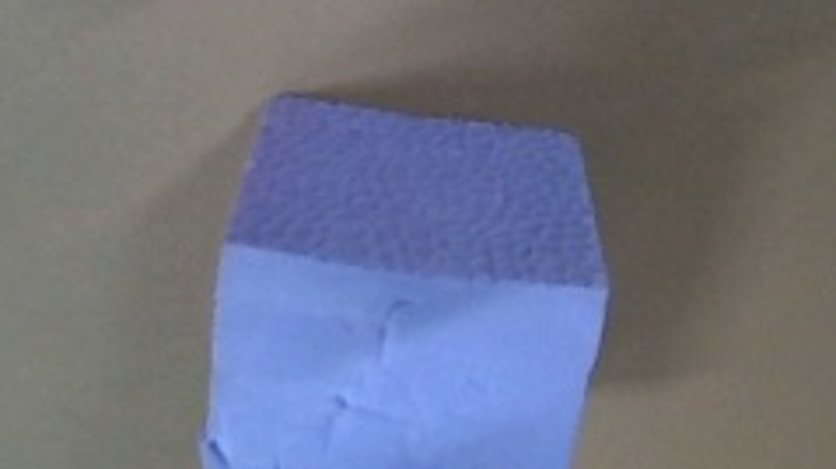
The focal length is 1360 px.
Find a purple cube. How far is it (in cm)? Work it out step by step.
Location: (397, 344)
Endpoints: (213, 321), (591, 373)
Size in the image = √((591 - 213)² + (373 - 321)²) = 382 px
Physical size ≈ 6.0 cm
Distance = focal length · physical size / size in the image = 1360 · 6.0 / 382 = 21.4 cm
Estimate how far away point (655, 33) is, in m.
0.251
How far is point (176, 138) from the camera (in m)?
0.260
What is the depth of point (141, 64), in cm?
25.4
